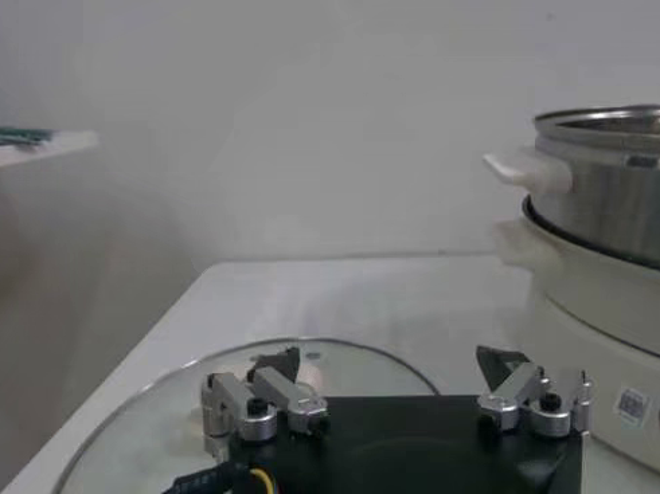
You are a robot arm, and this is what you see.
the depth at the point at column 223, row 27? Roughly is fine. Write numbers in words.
Five hundred ninety millimetres.
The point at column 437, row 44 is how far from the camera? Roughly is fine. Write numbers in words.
Five hundred sixty-seven millimetres.
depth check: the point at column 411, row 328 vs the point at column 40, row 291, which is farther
The point at column 40, row 291.
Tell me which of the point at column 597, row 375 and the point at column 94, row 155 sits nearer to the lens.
The point at column 597, row 375.
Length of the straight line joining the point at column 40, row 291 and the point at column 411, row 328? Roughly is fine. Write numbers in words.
Six hundred thirty millimetres.
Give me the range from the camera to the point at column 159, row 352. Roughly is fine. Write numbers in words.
Four hundred sixty-eight millimetres.
